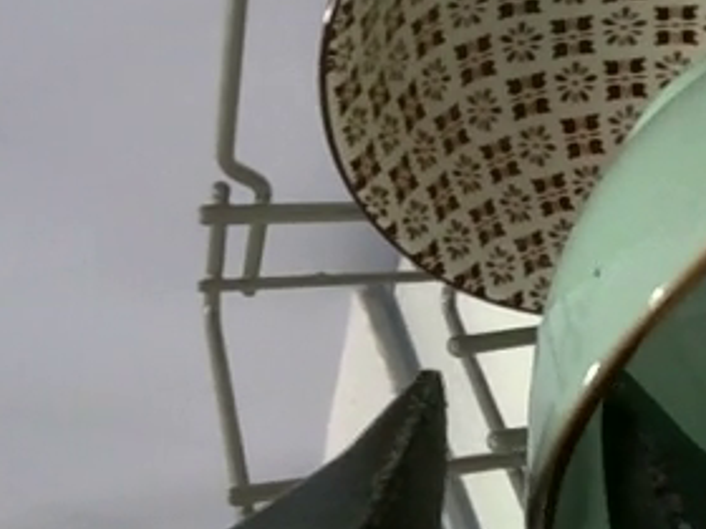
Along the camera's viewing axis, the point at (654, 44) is 22.4 centimetres out.
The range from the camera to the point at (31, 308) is 68.9 centimetres.
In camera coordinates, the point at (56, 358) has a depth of 72.4 centimetres.
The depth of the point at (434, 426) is 12.2 centimetres.
